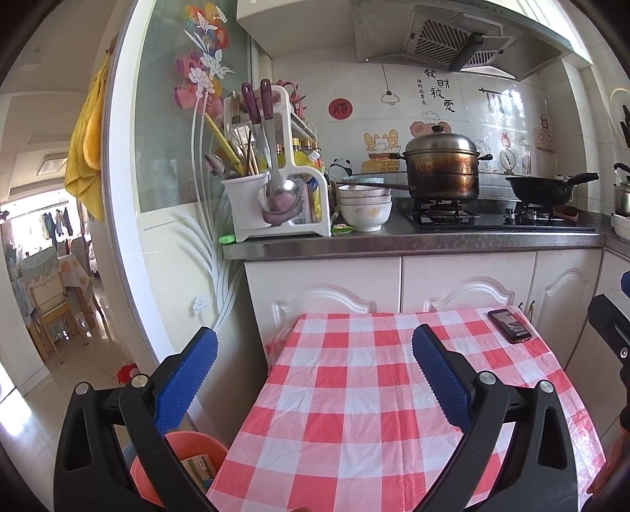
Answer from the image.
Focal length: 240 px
Query: How far off is the steel pot seen at [443, 165] from whoever took this picture?
Result: 23.5 in
Query: How far is the dark phone seen at [510, 325] from me, looking through this camera?
Result: 16.3 in
Query: Check whether the distance from the camera to the kitchen counter seen at [414, 240] is below 50 in. Answer yes or no.
Result: yes
Query: Which is the far one, the spot at pixel [441, 427] or the utensil rack seen at [245, 204]?
Result: the utensil rack seen at [245, 204]
Query: How far does the camera sit from the spot at pixel [130, 373]?
Result: 32.9 in
Query: Give me the depth of the spot at pixel [271, 275].
Result: 24.4 in
Query: Tell me the distance between the dark phone seen at [510, 325] and the spot at pixel [441, 427].
Result: 12.9 in
